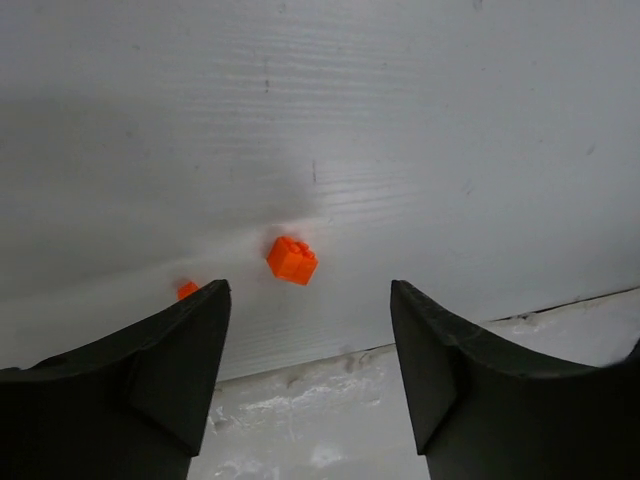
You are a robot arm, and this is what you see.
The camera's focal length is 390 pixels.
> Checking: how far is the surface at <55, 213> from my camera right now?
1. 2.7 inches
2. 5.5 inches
2
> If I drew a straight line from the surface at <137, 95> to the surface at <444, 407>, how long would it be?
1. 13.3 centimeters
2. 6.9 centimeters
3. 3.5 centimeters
1
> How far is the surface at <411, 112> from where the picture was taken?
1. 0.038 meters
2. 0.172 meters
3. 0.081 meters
2
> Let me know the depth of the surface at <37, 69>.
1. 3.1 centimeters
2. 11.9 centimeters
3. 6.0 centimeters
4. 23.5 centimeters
2
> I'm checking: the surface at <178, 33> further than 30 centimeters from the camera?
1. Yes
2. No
2
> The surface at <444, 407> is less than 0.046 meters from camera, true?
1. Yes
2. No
2
